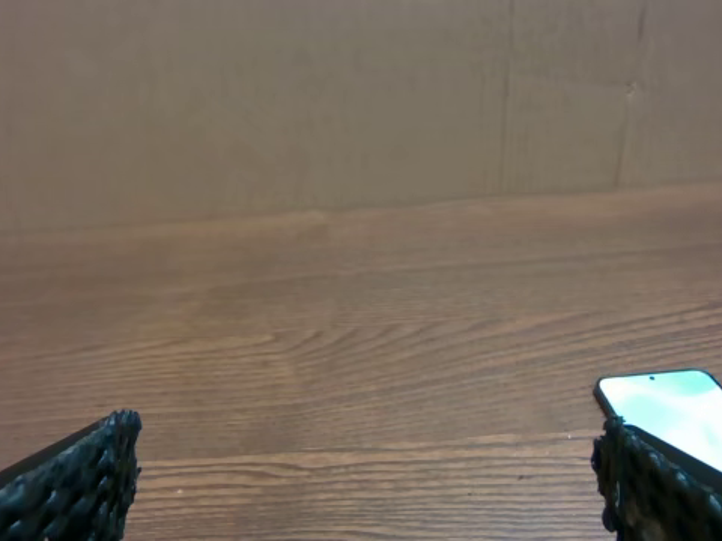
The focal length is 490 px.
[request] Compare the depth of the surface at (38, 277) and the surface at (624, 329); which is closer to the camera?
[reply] the surface at (624, 329)
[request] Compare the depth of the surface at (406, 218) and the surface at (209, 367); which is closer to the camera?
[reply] the surface at (209, 367)
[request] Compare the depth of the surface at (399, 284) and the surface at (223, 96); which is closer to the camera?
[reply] the surface at (399, 284)
